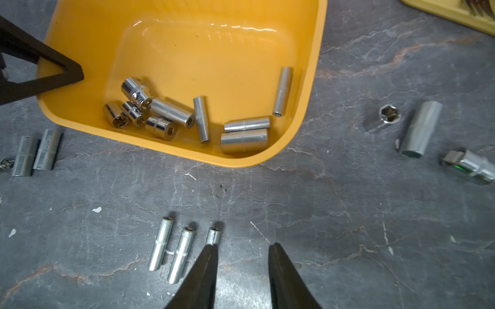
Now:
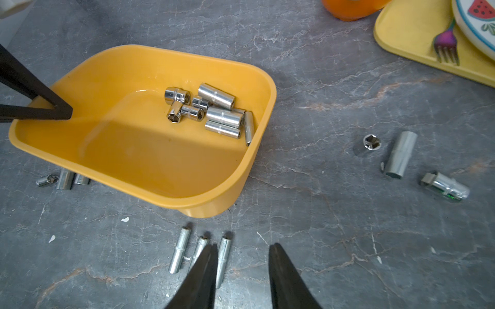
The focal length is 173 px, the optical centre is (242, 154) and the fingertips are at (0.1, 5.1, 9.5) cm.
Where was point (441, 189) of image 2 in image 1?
[468, 169]
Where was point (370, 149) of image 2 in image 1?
[387, 123]
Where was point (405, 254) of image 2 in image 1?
[420, 244]
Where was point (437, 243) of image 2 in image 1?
[458, 231]
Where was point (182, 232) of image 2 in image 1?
[163, 223]
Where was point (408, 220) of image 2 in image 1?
[425, 205]
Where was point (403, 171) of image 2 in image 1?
[424, 148]
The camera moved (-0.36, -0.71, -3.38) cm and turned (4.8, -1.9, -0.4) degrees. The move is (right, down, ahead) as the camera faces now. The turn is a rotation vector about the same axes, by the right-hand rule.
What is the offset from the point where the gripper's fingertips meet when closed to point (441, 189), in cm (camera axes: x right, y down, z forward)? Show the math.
Match in image 1: (468, 169)
Lens distortion: small
With the camera's turn undone = (468, 169) rotated by (-4.8, 1.9, 0.4) degrees = (487, 186)
Parallax in x = 487 − 441 = 46 px
Pixels from centre = 487 − 242 = 245 px
Depth = (focal length × move right − pixels from centre × move ahead) / parallax = (173 × (-0.36) − 245 × (-3.38)) / 46 = (-62.28 − (-828.1)) / 46 = 765.82 / 46 = 16.6 cm
Right of the camera ≈ 19.2 cm
Down from the camera ≈ 3.2 cm
From the fingertips = (right, down, depth) − fingertips = (19.2, 3.2, 16.6) − (0.1, 5.1, 9.5) = (19.1, -1.9, 7.1) cm
Is that point where the fingertips would close? no
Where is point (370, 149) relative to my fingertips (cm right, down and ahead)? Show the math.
Match in image 1: (387, 123)
Lens distortion: small
With the camera's turn undone = (387, 123) rotated by (-4.8, 1.9, 0.4) degrees = (395, 138)
Parallax in x = 395 − 370 = 25 px
Pixels from centre = 395 − 242 = 153 px
Depth = (focal length × move right − pixels from centre × move ahead) / parallax = (173 × (-0.36) − 153 × (-3.38)) / 25 = (-62.28 − (-517.14)) / 25 = 454.86 / 25 = 18.2 cm
Right of the camera = (x − centre x) × depth / focal length = (370 − 242) × 18.2 / 173 = 13.5 cm
Down from the camera = (y − centre y) × depth / focal length = (149 − 154) × 18.2 / 173 = -0.5 cm
From the fingertips = (right, down, depth) − fingertips = (13.5, -0.5, 18.2) − (0.1, 5.1, 9.5) = (13.4, -5.6, 8.7) cm
Is that point where the fingertips would close? no
